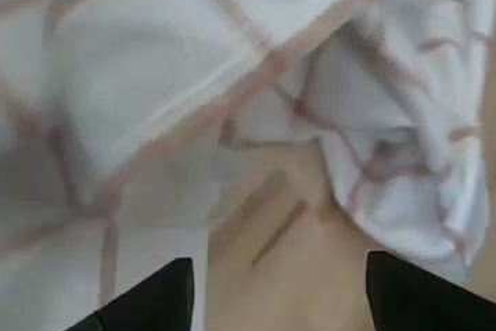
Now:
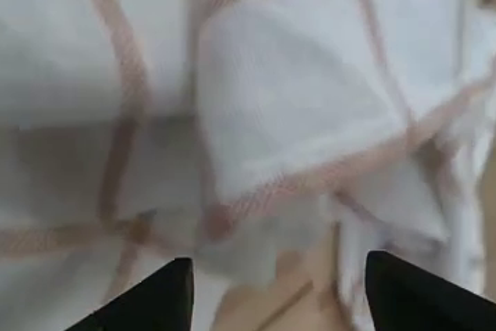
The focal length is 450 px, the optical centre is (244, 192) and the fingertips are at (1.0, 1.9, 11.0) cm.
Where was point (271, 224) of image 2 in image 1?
[181, 177]
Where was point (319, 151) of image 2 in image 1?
[169, 113]
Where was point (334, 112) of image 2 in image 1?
[175, 75]
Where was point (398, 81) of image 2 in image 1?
[250, 17]
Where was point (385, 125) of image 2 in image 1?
[236, 64]
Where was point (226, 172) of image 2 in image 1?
[97, 159]
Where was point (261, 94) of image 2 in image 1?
[103, 87]
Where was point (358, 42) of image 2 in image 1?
[193, 2]
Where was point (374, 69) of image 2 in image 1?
[219, 20]
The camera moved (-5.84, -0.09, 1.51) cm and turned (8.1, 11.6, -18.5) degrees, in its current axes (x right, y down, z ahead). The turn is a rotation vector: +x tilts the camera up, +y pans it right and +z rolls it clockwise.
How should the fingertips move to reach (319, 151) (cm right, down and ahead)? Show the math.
In image 1: (169, 113)
Lens distortion: small
Corrected for the turn = (169, 113) rotated by (-8.1, -11.6, 18.5) degrees = (95, 139)
Parallax in x = 95 - 319 = -224 px
Pixels from centre = 95 - 244 = -149 px
Depth = (focal length * move right - pixels from centre * move ahead) / parallax = (450 * (-5.84) - (-149) * 1.51) / (-224) = (-2628 - (-224.99)) / (-224) = -2403.01 / (-224) = 10.7 cm
Right of the camera = (x - centre x) * depth / focal length = (319 - 244) * 10.7 / 450 = 1.8 cm
Down from the camera = (y - centre y) * depth / focal length = (151 - 192) * 10.7 / 450 = -1.0 cm
Offset = (right, down, depth) - fingertips = (1.8, -1.0, 10.7) - (1.0, 1.9, 11.0) = (0.8, -2.9, -0.3) cm
Would the fingertips close on that exact spot? no
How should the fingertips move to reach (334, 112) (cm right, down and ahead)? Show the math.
In image 1: (175, 75)
Lens distortion: small
Corrected for the turn = (175, 75) rotated by (-8.1, -11.6, 18.5) degrees = (115, 106)
Parallax in x = 115 - 334 = -219 px
Pixels from centre = 115 - 244 = -129 px
Depth = (focal length * move right - pixels from centre * move ahead) / parallax = (450 * (-5.84) - (-129) * 1.51) / (-219) = (-2628 - (-194.79)) / (-219) = -2433.21 / (-219) = 11.1 cm
Right of the camera = (x - centre x) * depth / focal length = (334 - 244) * 11.1 / 450 = 2.2 cm
Down from the camera = (y - centre y) * depth / focal length = (112 - 192) * 11.1 / 450 = -2.0 cm
Offset = (right, down, depth) - fingertips = (2.2, -2.0, 11.1) - (1.0, 1.9, 11.0) = (1.2, -3.9, 0.1) cm
Would the fingertips close on that exact spot? no
